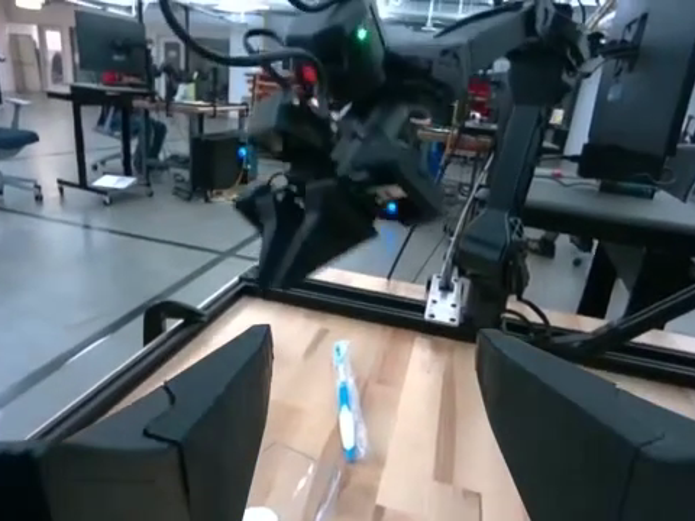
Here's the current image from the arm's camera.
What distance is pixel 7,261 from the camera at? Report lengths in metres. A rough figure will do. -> From the lens, pixel 7,261 is about 2.78 m away.
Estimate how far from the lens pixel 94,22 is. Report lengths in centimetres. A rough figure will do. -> The z-distance from the camera to pixel 94,22 is 343 cm.
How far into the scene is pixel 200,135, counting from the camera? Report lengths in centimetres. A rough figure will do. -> The estimated depth of pixel 200,135 from the camera is 437 cm.
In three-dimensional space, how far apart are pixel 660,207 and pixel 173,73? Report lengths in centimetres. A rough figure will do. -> The distance separating pixel 660,207 and pixel 173,73 is roughly 439 cm.
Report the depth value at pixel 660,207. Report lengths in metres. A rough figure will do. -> Pixel 660,207 has a depth from the camera of 1.04 m.
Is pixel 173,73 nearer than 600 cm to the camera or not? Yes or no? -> Yes.
